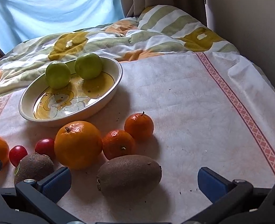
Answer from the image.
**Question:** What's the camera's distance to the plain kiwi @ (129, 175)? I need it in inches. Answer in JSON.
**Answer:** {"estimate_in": 7.2}

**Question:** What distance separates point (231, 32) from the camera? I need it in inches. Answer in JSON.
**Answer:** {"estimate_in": 41.7}

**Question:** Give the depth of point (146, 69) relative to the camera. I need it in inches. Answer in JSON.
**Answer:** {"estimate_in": 15.7}

